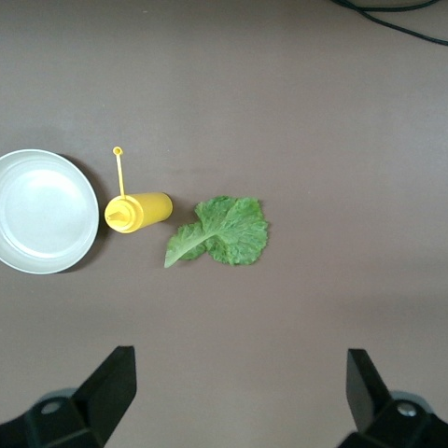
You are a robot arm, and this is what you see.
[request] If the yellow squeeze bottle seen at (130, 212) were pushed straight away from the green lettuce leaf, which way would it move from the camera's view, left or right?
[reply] Left.
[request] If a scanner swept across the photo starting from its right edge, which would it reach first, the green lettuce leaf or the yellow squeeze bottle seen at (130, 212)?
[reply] The green lettuce leaf.
